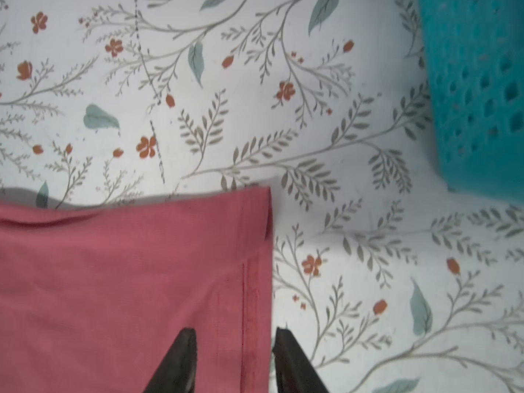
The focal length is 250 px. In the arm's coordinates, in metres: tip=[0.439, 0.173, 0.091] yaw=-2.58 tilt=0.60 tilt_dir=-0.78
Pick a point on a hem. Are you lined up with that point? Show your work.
Hem: at (254, 293)
Going straight down, the gripper lands at: (249, 295)
Gap right in the image ~ 0.003 m
Gap up in the image ~ 0.001 m
Image right, in the arm's axes = (cos(yaw), sin(yaw)) = (cos(-2.58), sin(-2.58)) = (-0.846, -0.533)
Image up, in the arm's axes = (-sin(yaw), cos(yaw)) = (0.533, -0.846)
Move = gap right * image right + gap up * image up = 0.003 * (-0.846, -0.533) + 0.001 * (0.533, -0.846) = (-0.002, -0.002) m
Goal = tip + move = (0.439, 0.173) + (-0.002, -0.002) = (0.437, 0.171) m
Length of the move = sqrt((-0.002)**2 + (-0.002)**2) = 0.003 m
Lined up (within 0.02 m)? 0.003 < 0.02, so yes
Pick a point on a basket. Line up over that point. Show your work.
Basket: at (503, 84)
Going straight down, the gripper lands at: (249, 295)
Gap right in the image ~ 0.102 m
Gap up in the image ~ 0.091 m
Image right, in the arm's axes = (cos(yaw), sin(yaw)) = (cos(-2.58), sin(-2.58)) = (-0.846, -0.533)
Image up, in the arm's axes = (-sin(yaw), cos(yaw)) = (0.533, -0.846)
Move = gap right * image right + gap up * image up = 0.102 * (-0.846, -0.533) + 0.091 * (0.533, -0.846) = (-0.038, -0.131) m
Goal = tip + move = (0.439, 0.173) + (-0.038, -0.131) = (0.401, 0.042) m
Length of the move = sqrt((-0.038)**2 + (-0.131)**2) = 0.136 m
Lined up before the move (within 0.02 m)? 0.136 >= 0.02, so no
